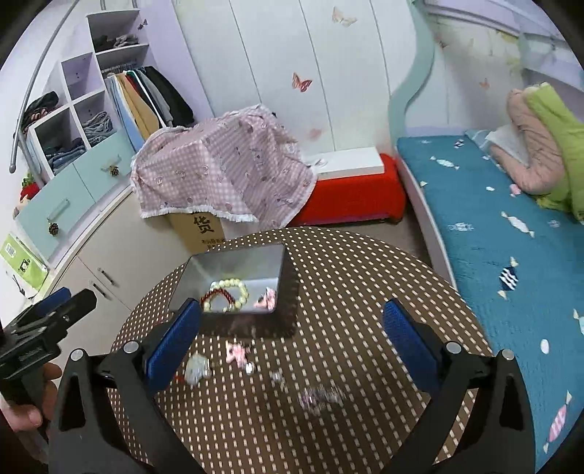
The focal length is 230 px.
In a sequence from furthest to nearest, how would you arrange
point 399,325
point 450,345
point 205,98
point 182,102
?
point 205,98 → point 182,102 → point 399,325 → point 450,345

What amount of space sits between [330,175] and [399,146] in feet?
1.534

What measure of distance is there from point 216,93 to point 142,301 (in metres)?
1.371

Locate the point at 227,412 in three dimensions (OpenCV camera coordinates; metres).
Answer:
(-0.071, 0.191, 0.185)

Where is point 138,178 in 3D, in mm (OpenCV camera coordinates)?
(-729, -286, 867)

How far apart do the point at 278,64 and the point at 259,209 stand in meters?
0.892

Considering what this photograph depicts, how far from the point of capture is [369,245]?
0.313m

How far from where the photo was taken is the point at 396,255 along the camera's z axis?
0.935 feet

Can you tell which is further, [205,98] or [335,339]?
[205,98]

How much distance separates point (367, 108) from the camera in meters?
1.142

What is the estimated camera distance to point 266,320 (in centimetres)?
21.2

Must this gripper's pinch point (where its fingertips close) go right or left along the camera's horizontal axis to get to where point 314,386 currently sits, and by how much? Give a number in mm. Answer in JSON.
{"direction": "right", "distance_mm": 21}

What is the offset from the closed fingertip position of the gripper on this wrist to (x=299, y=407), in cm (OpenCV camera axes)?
(0.6, 13.2, 4.9)

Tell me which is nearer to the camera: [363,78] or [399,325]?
[399,325]

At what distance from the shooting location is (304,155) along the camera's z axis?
1.435m

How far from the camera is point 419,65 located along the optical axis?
0.845 meters

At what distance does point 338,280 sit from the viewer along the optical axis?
0.286 m

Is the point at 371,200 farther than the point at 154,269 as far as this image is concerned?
Yes

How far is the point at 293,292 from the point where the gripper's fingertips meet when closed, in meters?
0.139

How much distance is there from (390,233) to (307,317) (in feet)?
3.743

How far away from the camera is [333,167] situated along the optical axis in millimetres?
1202

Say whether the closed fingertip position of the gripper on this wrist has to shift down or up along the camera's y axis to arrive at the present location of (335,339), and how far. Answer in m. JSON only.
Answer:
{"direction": "down", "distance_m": 0.074}

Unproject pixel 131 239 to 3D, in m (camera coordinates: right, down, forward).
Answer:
(-0.745, 0.004, 0.859)

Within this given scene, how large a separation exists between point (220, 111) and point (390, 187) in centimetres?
116.7

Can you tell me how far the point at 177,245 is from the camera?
1.141 m

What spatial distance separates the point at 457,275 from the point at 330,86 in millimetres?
1178

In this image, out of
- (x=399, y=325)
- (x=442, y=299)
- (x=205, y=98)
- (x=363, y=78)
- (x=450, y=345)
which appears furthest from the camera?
(x=205, y=98)
